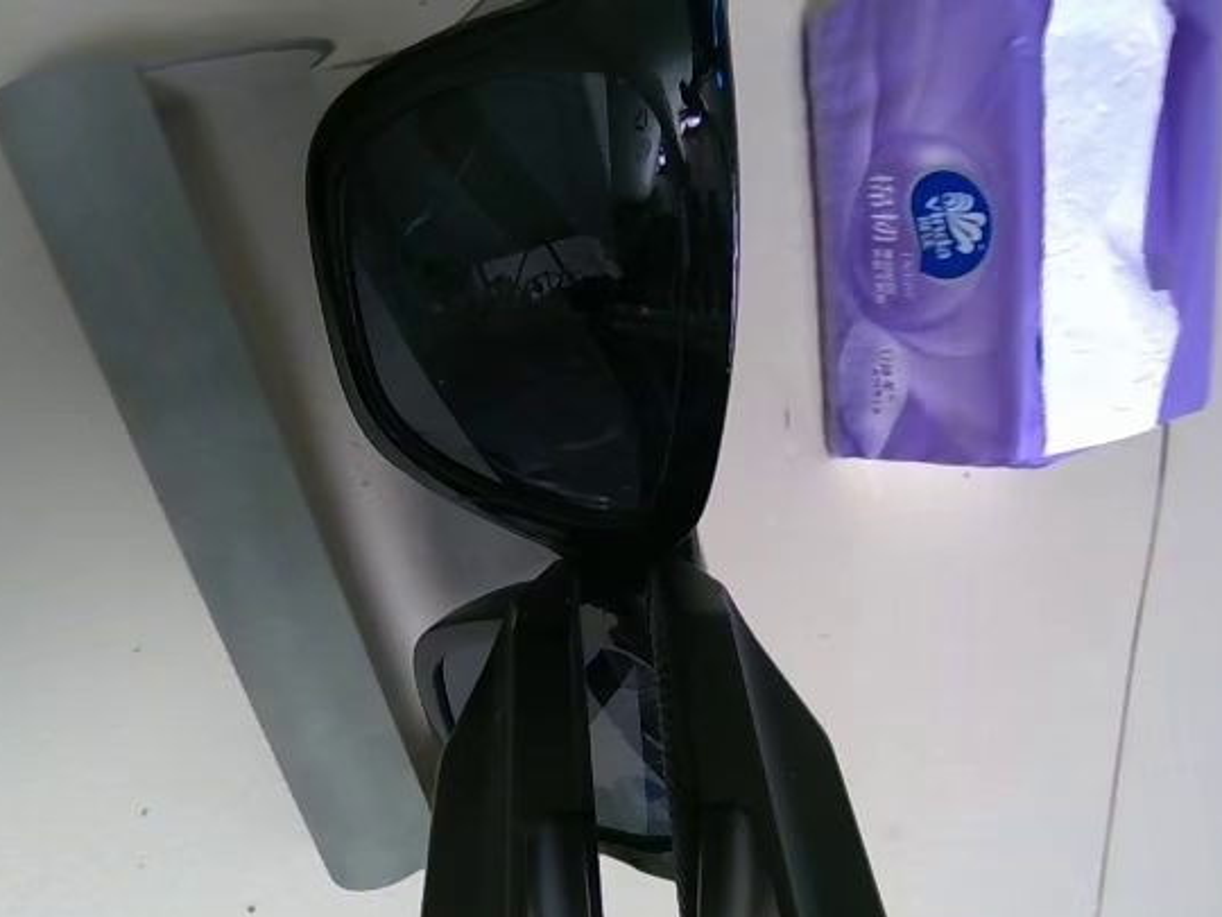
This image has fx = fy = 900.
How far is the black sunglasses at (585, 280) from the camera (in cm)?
12.3
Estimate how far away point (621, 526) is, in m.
0.125
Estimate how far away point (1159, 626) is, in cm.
37.3
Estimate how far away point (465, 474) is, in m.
0.128
